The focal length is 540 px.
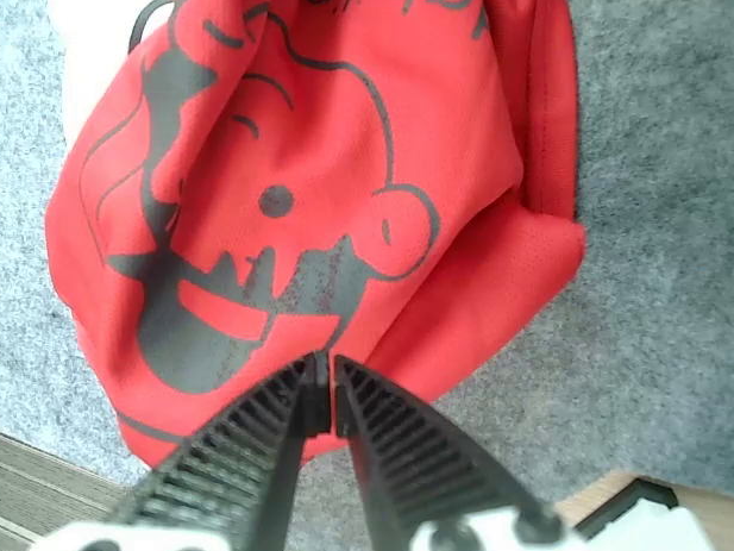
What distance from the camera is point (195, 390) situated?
0.511 ft

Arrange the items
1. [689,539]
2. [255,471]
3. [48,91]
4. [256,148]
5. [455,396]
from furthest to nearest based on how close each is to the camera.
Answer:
[48,91] > [455,396] > [689,539] > [256,148] > [255,471]

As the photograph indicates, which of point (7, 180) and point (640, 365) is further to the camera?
point (7, 180)

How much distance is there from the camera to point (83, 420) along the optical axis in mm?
279

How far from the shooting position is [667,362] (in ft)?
0.66

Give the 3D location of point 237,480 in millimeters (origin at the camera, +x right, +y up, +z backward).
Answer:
(-21, -33, -87)

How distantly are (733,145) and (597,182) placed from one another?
0.146 feet

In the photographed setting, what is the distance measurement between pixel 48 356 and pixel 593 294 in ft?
0.87

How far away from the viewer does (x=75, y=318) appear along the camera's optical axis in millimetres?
231

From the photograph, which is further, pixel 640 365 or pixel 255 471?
pixel 640 365

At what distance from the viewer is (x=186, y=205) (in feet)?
0.49

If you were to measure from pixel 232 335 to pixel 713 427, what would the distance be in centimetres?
17.6

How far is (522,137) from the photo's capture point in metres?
0.20

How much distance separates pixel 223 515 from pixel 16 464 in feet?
4.53

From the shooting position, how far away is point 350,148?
0.495 ft

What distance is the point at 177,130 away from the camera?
13.5 centimetres

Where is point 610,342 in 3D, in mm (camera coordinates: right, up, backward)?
(92, -25, -204)

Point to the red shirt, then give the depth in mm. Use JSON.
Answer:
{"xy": [305, 191], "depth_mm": 149}
